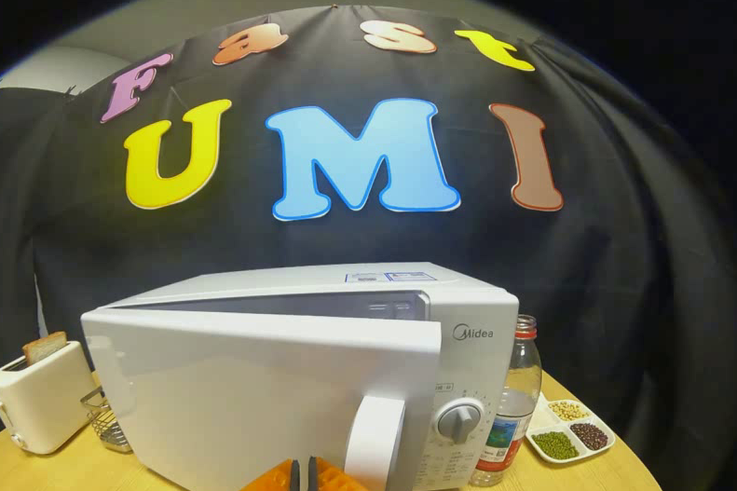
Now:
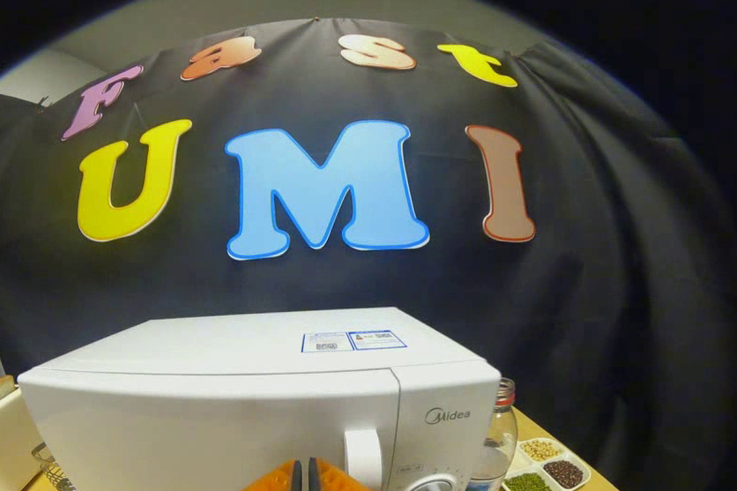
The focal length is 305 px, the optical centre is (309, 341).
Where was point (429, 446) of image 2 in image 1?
[458, 365]
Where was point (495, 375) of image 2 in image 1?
[515, 299]
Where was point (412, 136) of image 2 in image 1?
[439, 112]
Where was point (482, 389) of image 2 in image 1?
[503, 311]
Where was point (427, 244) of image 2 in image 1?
[459, 207]
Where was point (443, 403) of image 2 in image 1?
[468, 320]
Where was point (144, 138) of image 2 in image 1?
[187, 117]
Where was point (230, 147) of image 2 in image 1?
[270, 123]
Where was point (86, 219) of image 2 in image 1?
[134, 190]
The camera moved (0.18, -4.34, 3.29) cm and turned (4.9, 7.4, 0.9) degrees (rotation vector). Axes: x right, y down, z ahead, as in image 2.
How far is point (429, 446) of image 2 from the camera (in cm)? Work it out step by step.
Same point in image 1: (458, 365)
Lens distortion: too large to triangulate
Depth ≈ 17.9 cm
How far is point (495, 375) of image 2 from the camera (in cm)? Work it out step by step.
Same point in image 1: (515, 299)
Lens distortion: too large to triangulate
Depth ≈ 16.4 cm
